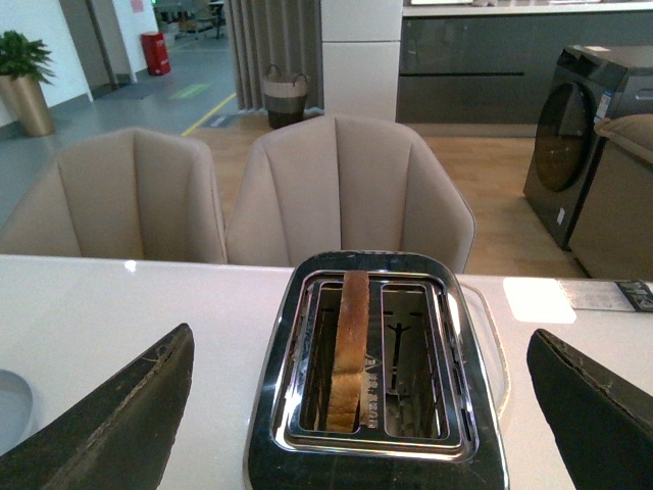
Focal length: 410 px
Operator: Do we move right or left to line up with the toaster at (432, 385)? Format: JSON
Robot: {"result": "right"}
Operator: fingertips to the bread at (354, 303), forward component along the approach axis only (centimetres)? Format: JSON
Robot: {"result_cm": 15.0}
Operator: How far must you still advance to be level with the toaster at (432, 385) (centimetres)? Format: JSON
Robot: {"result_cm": 12.1}
